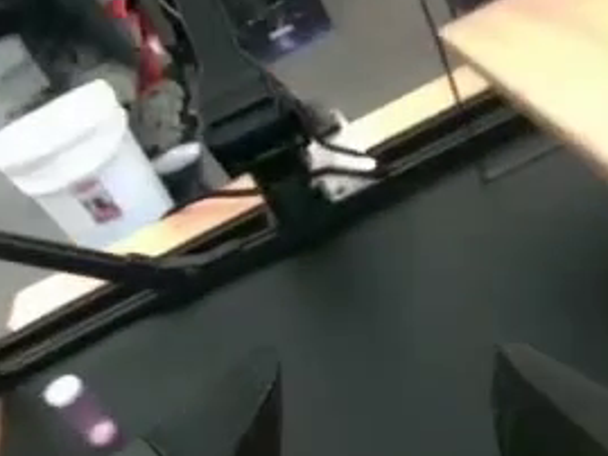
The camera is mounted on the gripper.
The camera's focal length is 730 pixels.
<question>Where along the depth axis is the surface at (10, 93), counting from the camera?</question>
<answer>Looks like 2.571 metres.</answer>
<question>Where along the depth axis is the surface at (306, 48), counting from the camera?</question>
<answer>Looks like 3.574 metres.</answer>
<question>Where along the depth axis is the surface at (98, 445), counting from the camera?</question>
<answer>Looks like 0.584 metres.</answer>
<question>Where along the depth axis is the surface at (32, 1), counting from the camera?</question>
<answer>Looks like 0.372 metres.</answer>
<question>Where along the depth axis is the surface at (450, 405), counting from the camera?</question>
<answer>Looks like 0.465 metres.</answer>
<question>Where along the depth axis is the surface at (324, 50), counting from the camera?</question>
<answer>Looks like 3.438 metres.</answer>
